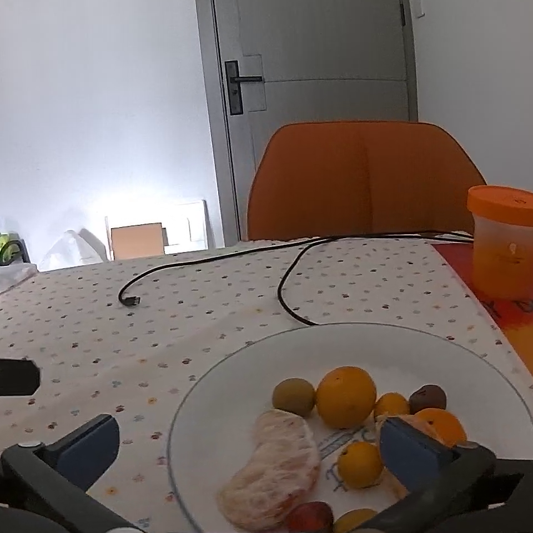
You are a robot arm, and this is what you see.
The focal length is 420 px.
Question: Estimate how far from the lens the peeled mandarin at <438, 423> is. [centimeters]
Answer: Approximately 19.5 centimeters.

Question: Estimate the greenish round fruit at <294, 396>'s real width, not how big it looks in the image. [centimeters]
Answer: 2.8 centimeters or so.

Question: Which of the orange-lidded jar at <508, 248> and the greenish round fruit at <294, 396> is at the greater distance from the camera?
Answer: Probably the orange-lidded jar.

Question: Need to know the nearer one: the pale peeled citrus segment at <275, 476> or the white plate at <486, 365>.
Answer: Should be the pale peeled citrus segment.

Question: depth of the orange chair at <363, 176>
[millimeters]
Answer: I'd say 737 millimeters.

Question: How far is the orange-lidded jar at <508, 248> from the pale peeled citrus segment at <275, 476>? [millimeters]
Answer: Around 330 millimeters.

